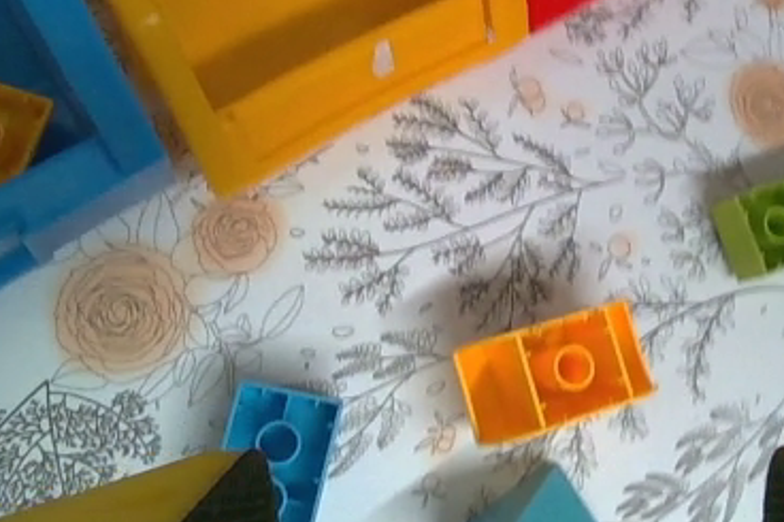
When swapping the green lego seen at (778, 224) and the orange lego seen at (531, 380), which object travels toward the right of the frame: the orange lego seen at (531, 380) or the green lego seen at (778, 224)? The orange lego.
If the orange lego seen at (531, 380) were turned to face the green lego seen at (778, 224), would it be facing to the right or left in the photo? Right.
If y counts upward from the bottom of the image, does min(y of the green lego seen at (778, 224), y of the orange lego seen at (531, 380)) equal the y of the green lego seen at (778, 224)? No.
